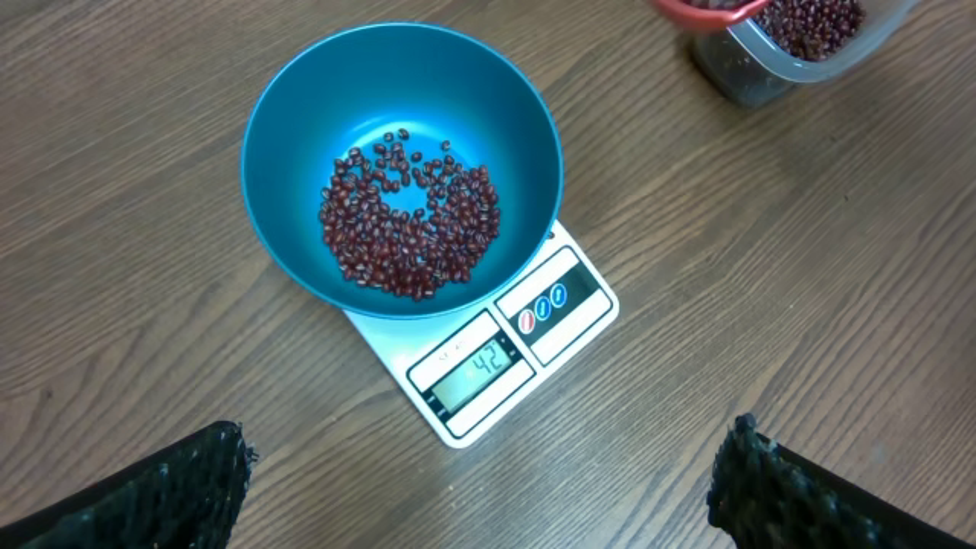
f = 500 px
Prompt: Would the gripper have to move left or right to meet the blue bowl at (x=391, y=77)? Use a full sentence.
Response: To reach the blue bowl, the hand has to go left.

Prompt: Are the gripper fingertips closer than 370 mm to the white scale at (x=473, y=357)? Reply YES or NO.
Response: YES

Prompt: Tell me the along-axis distance from the gripper's tips to the blue bowl. Measure in millimetres. Use a full sentence.
Response: The along-axis distance from the fingertips to the blue bowl works out to 257 mm.

